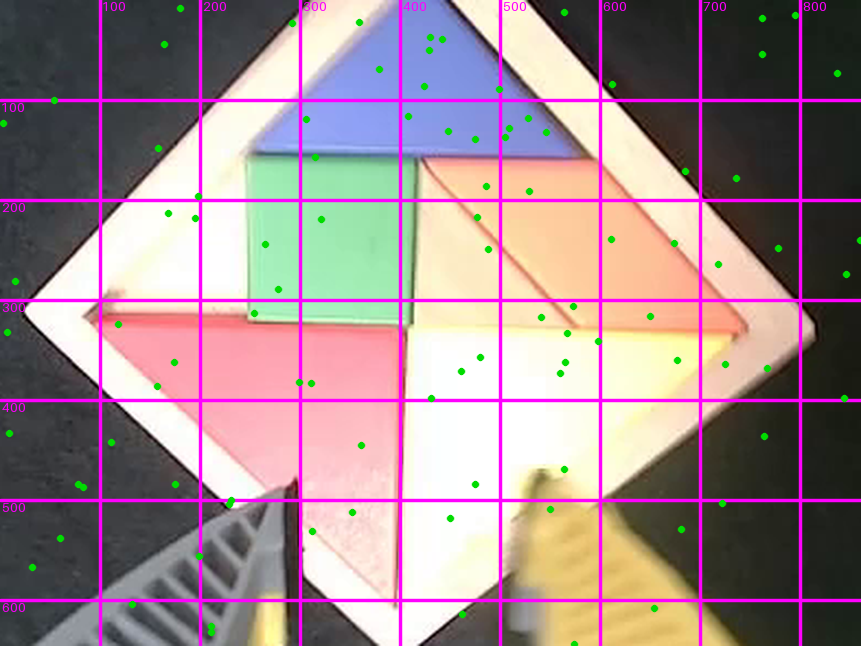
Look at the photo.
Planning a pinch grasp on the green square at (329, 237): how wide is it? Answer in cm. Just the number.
4
